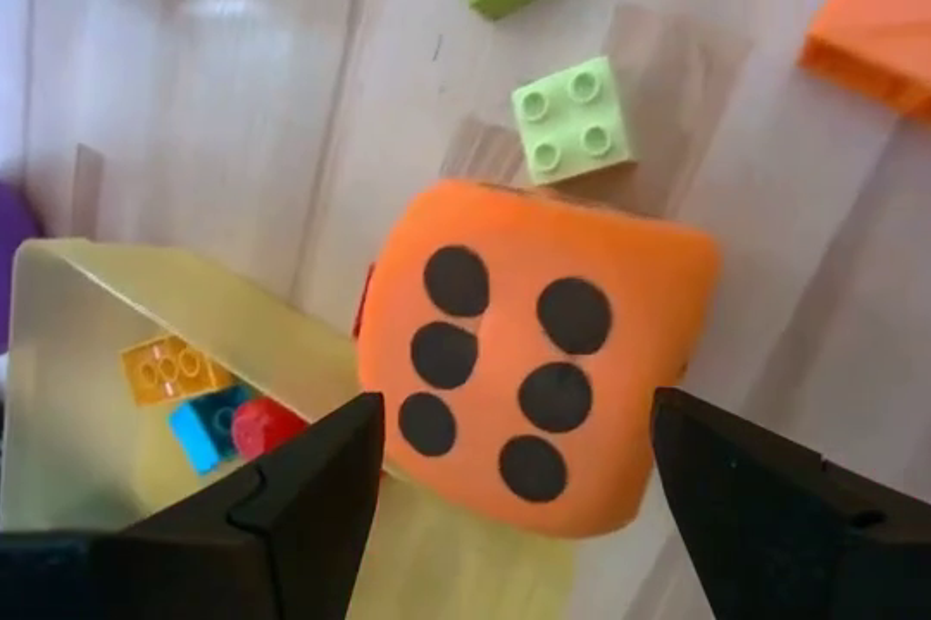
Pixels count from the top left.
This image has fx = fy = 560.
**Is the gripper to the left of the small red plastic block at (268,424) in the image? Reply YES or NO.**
NO.

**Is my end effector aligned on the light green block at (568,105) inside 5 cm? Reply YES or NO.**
NO.

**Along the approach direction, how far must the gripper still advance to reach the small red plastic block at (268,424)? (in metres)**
0.099

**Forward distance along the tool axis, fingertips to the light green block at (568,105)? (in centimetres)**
8.7

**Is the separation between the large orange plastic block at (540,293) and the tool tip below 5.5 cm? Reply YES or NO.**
YES.

